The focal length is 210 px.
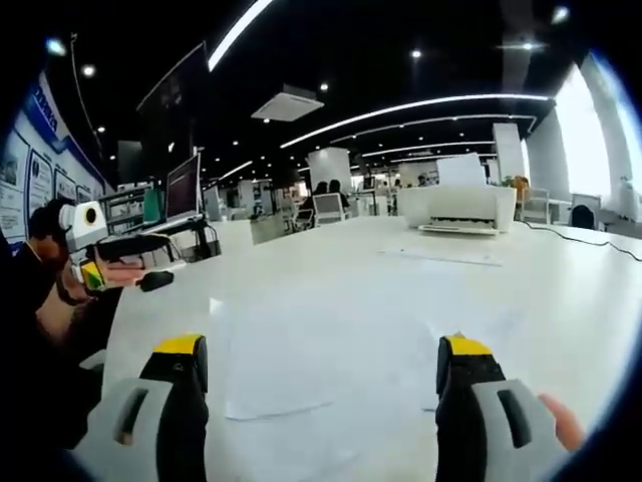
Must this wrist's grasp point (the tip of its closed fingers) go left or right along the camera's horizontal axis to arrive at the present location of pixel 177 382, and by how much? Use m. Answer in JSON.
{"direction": "left", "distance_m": 0.064}

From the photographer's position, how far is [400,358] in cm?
16.1

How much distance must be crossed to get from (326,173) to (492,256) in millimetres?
5197

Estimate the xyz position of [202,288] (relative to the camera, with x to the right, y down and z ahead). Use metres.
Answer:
(-0.243, 0.091, 0.375)

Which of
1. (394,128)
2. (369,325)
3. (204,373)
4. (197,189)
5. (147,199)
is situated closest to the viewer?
(204,373)

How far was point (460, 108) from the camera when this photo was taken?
3.363 m

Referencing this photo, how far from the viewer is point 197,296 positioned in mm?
339

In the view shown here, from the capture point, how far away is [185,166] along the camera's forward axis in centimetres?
72.0

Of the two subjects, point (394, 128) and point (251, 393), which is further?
point (394, 128)

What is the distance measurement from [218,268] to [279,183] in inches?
195.95

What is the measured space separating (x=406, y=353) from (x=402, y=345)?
0.013 metres

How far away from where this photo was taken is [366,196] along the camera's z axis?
380.2 centimetres

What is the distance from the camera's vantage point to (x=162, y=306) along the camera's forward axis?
0.296 meters

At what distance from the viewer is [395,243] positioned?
551mm

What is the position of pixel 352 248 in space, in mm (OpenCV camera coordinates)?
(82, 12, 552)

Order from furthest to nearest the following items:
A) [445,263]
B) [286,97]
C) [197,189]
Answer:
[286,97]
[197,189]
[445,263]

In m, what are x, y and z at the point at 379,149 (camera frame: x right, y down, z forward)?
(1.553, -2.523, 5.084)

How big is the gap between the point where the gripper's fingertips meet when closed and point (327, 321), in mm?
120

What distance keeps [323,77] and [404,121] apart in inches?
110.14

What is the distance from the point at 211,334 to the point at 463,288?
13.97 inches

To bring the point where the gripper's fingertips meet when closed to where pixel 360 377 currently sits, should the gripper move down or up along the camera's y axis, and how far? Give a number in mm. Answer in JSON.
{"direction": "down", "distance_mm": 56}

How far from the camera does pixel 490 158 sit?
4.155 meters

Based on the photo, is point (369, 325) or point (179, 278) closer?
point (369, 325)

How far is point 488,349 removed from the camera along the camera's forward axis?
66mm

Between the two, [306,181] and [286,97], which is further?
[306,181]

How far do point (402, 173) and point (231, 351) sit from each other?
574.4 centimetres

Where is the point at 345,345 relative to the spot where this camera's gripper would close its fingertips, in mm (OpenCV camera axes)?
(13, 47, 65)
